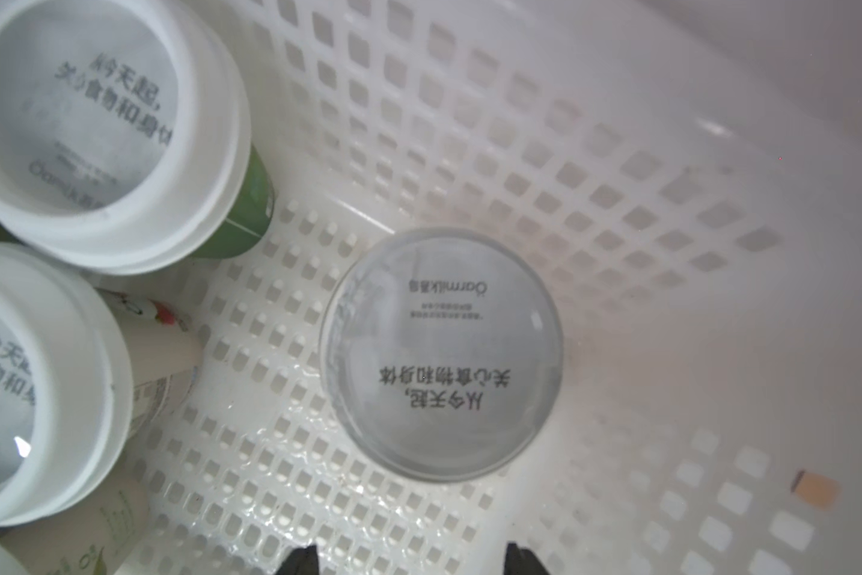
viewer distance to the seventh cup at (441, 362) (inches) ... 5
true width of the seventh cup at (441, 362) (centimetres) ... 7
